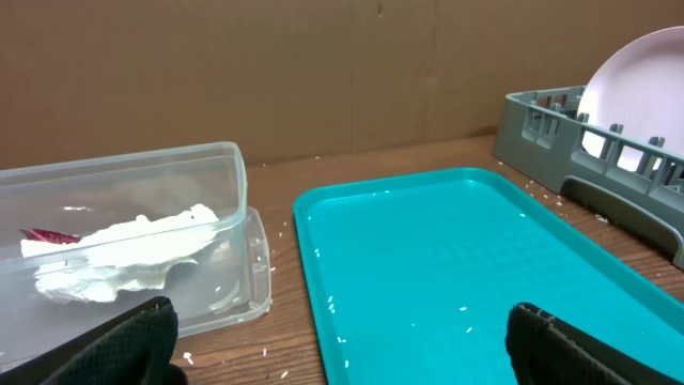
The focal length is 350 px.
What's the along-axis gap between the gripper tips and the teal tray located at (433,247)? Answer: 10 inches
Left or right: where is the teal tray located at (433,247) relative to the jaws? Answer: Right
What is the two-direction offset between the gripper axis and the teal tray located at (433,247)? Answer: 4 inches right and 6 inches down
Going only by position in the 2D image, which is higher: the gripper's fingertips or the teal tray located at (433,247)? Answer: The teal tray located at (433,247)
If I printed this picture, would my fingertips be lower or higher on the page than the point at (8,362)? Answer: Higher
